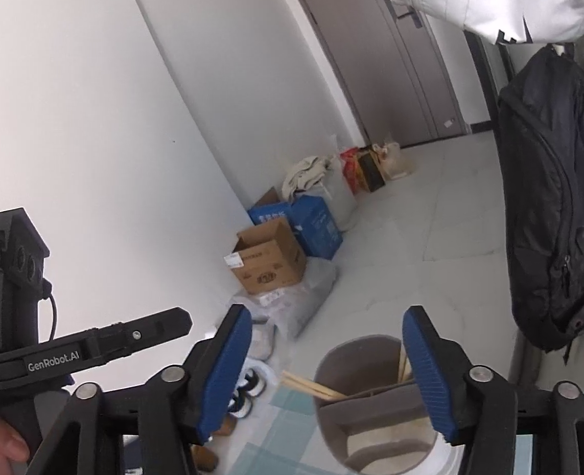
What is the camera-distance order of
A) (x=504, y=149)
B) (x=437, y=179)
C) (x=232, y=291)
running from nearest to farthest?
1. (x=504, y=149)
2. (x=232, y=291)
3. (x=437, y=179)

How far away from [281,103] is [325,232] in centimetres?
90.6

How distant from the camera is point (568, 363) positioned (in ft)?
1.66

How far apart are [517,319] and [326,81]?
2.33 m

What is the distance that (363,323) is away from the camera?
3.590ft

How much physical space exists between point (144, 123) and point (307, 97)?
1.30 m

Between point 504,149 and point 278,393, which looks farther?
point 278,393

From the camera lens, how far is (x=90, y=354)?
0.13m

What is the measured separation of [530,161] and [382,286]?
981mm

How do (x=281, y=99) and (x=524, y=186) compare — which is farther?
(x=281, y=99)

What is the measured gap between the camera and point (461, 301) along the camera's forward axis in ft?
3.05

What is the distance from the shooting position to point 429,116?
2.14 m

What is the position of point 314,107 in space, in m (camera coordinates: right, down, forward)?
(0.146, -0.936, 2.127)

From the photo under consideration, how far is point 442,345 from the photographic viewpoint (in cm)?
9.1

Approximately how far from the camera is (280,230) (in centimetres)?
126.0

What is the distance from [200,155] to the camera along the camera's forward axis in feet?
4.30

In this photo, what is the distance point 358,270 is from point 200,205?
2.440 feet

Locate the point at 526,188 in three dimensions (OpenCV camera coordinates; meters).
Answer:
(0.269, -0.056, 0.287)

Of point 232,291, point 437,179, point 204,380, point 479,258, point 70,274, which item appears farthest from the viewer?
point 437,179

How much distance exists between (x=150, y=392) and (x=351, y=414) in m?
0.25

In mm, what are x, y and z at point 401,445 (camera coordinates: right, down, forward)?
(91, 187, 224)

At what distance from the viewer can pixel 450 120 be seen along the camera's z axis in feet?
6.78

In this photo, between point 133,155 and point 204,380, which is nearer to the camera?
point 204,380
